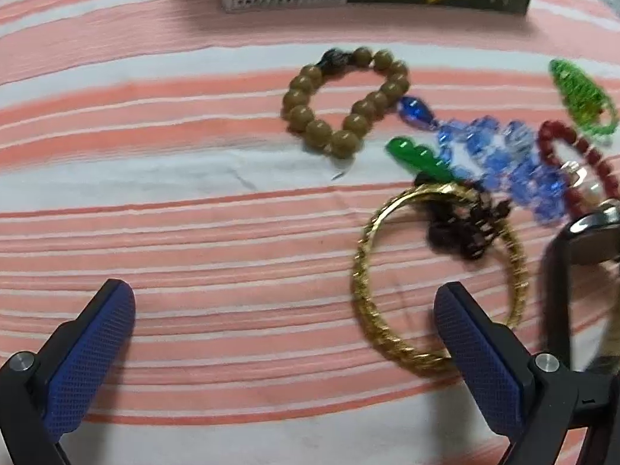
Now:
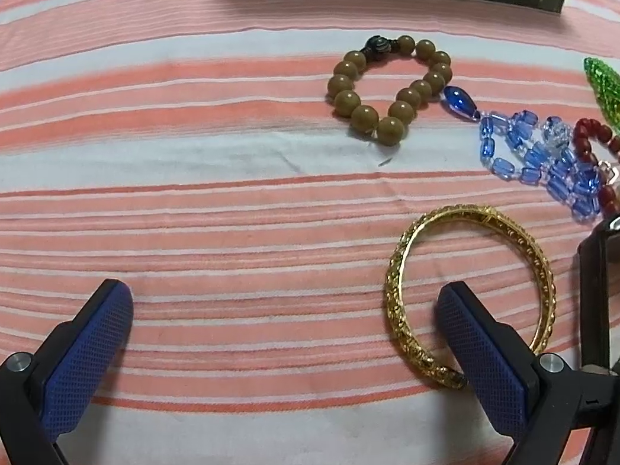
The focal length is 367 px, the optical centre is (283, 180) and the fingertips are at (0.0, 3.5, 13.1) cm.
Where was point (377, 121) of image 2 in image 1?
[330, 135]
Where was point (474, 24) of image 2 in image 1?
[434, 32]
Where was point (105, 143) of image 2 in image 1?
[66, 164]
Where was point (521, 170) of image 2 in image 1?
[481, 177]
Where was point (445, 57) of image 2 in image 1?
[402, 67]
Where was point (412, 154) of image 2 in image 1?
[367, 166]
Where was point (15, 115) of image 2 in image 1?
out of view
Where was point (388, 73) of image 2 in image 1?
[345, 85]
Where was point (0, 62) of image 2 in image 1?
out of view
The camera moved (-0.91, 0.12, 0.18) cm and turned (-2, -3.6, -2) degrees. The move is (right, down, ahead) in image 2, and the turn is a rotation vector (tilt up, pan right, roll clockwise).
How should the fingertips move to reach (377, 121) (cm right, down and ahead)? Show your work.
Same point in image 1: (330, 135)
Lens distortion: too large to triangulate
Estimated depth ≈ 14.6 cm
Right of the camera ≈ 3.9 cm
Down from the camera ≈ -2.4 cm
Offset = (right, down, depth) − fingertips = (3.9, -2.4, 14.6) − (0.0, 3.5, 13.1) = (3.9, -5.9, 1.5) cm
Would the fingertips close on that exact spot? no
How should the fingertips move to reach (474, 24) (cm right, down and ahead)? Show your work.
Same point in image 1: (434, 32)
Lens distortion: too large to triangulate
Estimated depth ≈ 20.9 cm
Right of the camera ≈ 13.0 cm
Down from the camera ≈ -10.6 cm
Offset = (right, down, depth) − fingertips = (13.0, -10.6, 20.9) − (0.0, 3.5, 13.1) = (13.0, -14.1, 7.8) cm
Would the fingertips close on that exact spot? no
